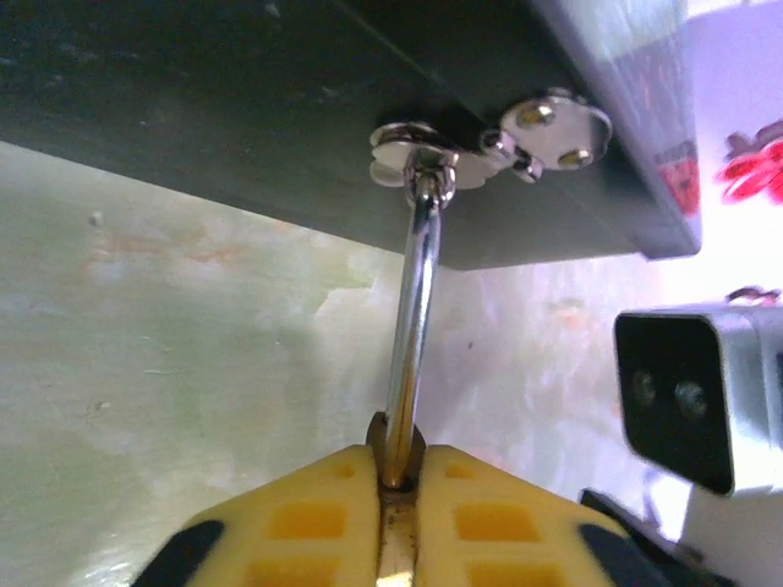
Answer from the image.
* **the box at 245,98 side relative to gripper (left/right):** left
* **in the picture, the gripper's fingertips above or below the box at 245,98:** below
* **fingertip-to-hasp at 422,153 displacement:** right 0 centimetres, then up 6 centimetres, then forward 0 centimetres
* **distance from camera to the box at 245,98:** 6 centimetres
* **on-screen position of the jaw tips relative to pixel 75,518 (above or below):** above
